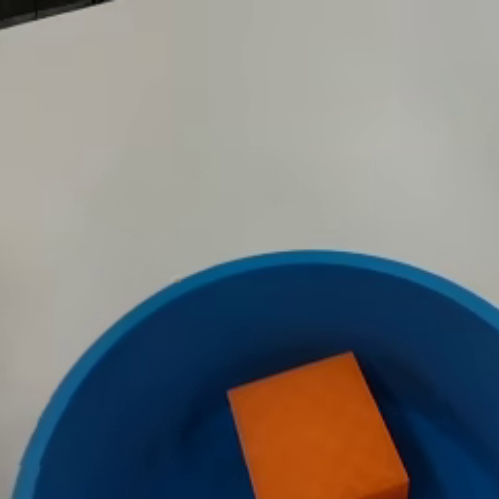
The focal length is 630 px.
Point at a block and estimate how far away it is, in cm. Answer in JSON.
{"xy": [314, 435], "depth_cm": 25.0}
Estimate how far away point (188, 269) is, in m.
0.379
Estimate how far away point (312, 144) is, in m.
0.442
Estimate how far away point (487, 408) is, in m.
0.234
